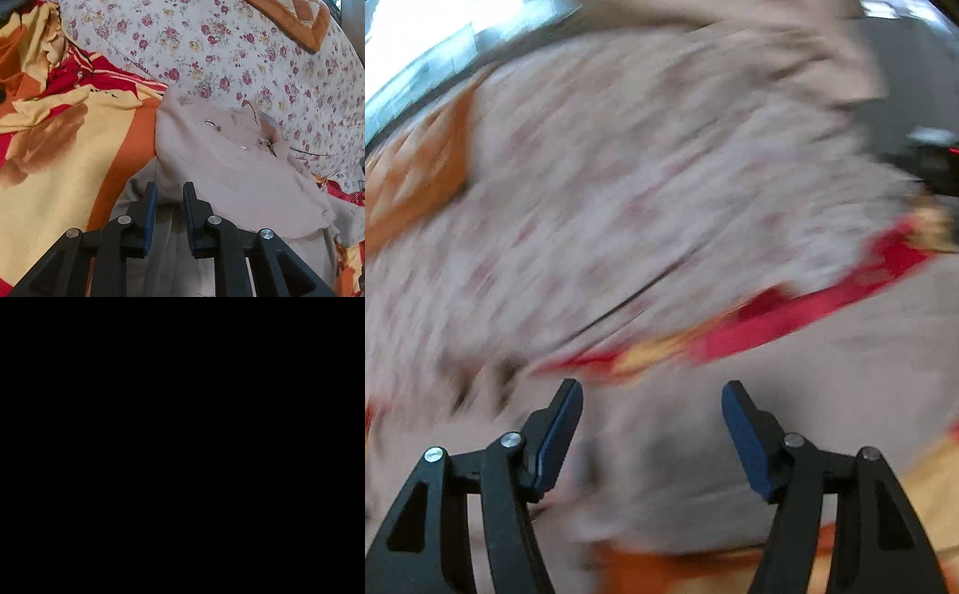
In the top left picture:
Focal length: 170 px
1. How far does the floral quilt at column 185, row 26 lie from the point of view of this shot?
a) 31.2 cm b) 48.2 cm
a
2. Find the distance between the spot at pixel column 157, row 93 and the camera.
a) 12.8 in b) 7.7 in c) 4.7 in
a
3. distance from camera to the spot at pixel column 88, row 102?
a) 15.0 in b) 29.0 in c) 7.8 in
c
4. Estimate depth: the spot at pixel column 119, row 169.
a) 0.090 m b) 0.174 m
b
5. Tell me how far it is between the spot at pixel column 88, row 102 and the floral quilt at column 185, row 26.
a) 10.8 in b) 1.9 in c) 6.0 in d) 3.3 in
a
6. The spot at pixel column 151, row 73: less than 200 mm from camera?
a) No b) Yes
a
